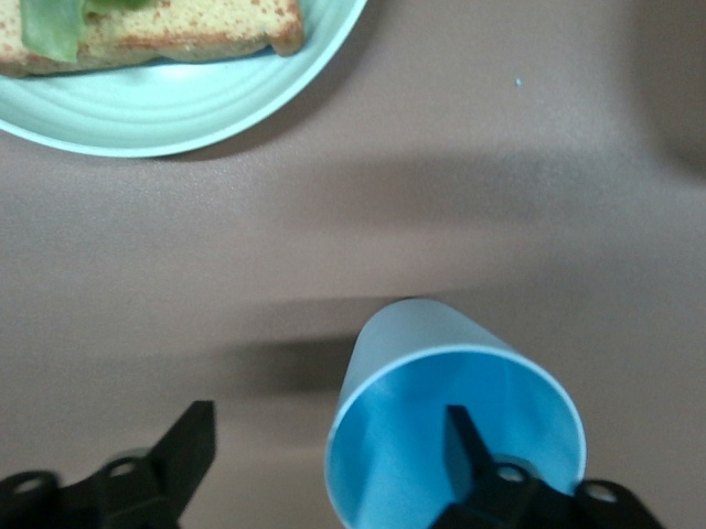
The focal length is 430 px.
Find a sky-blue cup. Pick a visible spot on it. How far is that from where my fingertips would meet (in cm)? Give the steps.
Where the fingertips would meet: pixel (329, 430), depth ~ 16.4 cm
Sky-blue cup: pixel (393, 485), depth ~ 16.2 cm
Ahead = object depth - fingertip depth = 16.2 - 16.4 = -0.2 cm
Right of the fingertips ~ 2.4 cm
Down from the fingertips ~ 2.0 cm
Distance = sqrt(ahead**2 + right**2 + down**2) = sqrt((-0.2)**2 + 2.4**2 + 2.0**2) = 3.1 cm
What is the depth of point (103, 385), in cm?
20.3
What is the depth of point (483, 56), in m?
0.179
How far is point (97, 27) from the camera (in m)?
0.147
